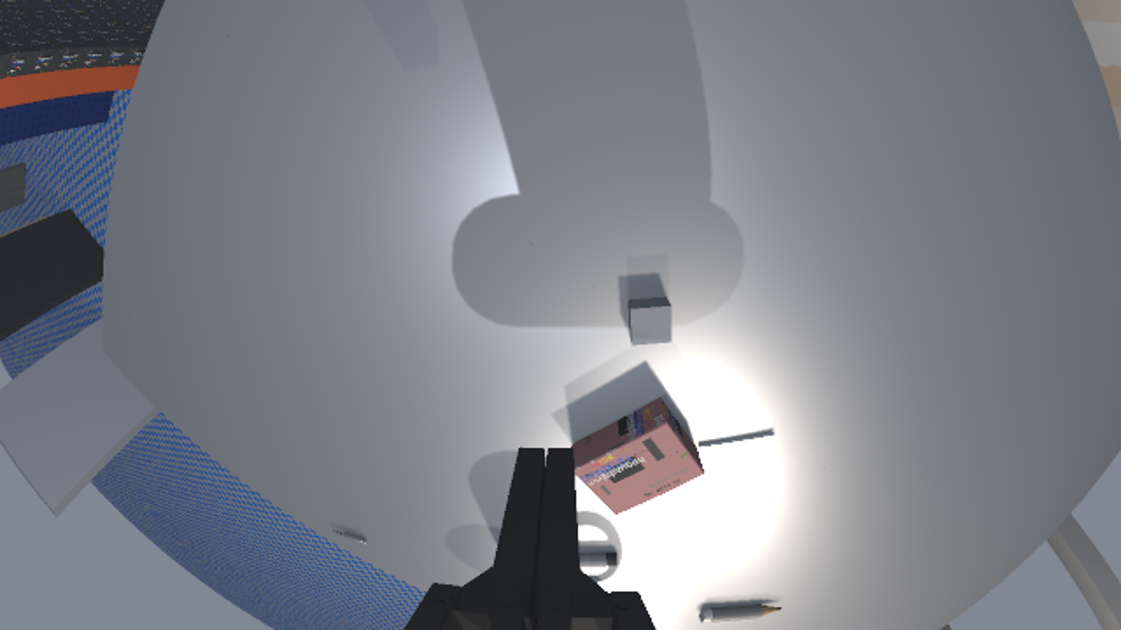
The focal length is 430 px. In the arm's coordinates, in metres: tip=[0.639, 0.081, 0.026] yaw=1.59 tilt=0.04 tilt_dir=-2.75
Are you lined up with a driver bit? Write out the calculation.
Driver bit: pixel (736, 440)
Where the gripper would land: (563, 312)
Error right in the image ~ 0.120 m
Error up in the image ~ -0.097 m
Image right, in the arm's axes = (cos(yaw), sin(yaw)) = (cos(1.59), sin(1.59)) = (-0.019, 1.000)
Image up, in the arm's axes = (-sin(yaw), cos(yaw)) = (-1.000, -0.019)
Move = error right * image right + error up * image up = 0.120 * (-0.019, 1.000) + (-0.097) * (-1.000, -0.019) = (0.095, 0.122) m
New position = tip + move = (0.639, 0.081) + (0.095, 0.122) = (0.734, 0.203) m
Length of the move = sqrt(0.095**2 + 0.122**2) = 0.155 m
Lined up (within 0.02 m)? 0.155 >= 0.02, so no
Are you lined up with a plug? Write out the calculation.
Plug: pixel (351, 536)
Where the gripper would land: (563, 312)
Error right in the image ~ -0.212 m
Error up in the image ~ -0.238 m
Image right, in the arm's axes = (cos(yaw), sin(yaw)) = (cos(1.59), sin(1.59)) = (-0.019, 1.000)
Image up, in the arm's axes = (-sin(yaw), cos(yaw)) = (-1.000, -0.019)
Move = error right * image right + error up * image up = -0.212 * (-0.019, 1.000) + (-0.238) * (-1.000, -0.019) = (0.242, -0.207) m
New position = tip + move = (0.639, 0.081) + (0.242, -0.207) = (0.881, -0.126) m
Length of the move = sqrt(0.242**2 + (-0.207)**2) = 0.318 m
Lined up (within 0.02 m)? 0.318 >= 0.02, so no
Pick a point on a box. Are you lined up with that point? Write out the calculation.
Box: pixel (636, 457)
Where the gripper would land: (563, 312)
Error right in the image ~ 0.045 m
Error up in the image ~ -0.087 m
Image right, in the arm's axes = (cos(yaw), sin(yaw)) = (cos(1.59), sin(1.59)) = (-0.019, 1.000)
Image up, in the arm's axes = (-sin(yaw), cos(yaw)) = (-1.000, -0.019)
Move = error right * image right + error up * image up = 0.045 * (-0.019, 1.000) + (-0.087) * (-1.000, -0.019) = (0.086, 0.047) m
New position = tip + move = (0.639, 0.081) + (0.086, 0.047) = (0.725, 0.128) m
Length of the move = sqrt(0.086**2 + 0.047**2) = 0.098 m
Lined up (within 0.02 m)? 0.098 >= 0.02, so no
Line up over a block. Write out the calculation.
Block: pixel (650, 321)
Where the gripper would land: (563, 312)
Error right in the image ~ 0.048 m
Error up in the image ~ 0.000 m
Image right, in the arm's axes = (cos(yaw), sin(yaw)) = (cos(1.59), sin(1.59)) = (-0.019, 1.000)
Image up, in the arm's axes = (-sin(yaw), cos(yaw)) = (-1.000, -0.019)
Move = error right * image right + error up * image up = 0.048 * (-0.019, 1.000) + 0.000 * (-1.000, -0.019) = (-0.001, 0.048) m
New position = tip + move = (0.639, 0.081) + (-0.001, 0.048) = (0.638, 0.129) m
Length of the move = sqrt((-0.001)**2 + 0.048**2) = 0.048 m
Lined up before the move (within 0.02 m)? 0.048 >= 0.02, so no
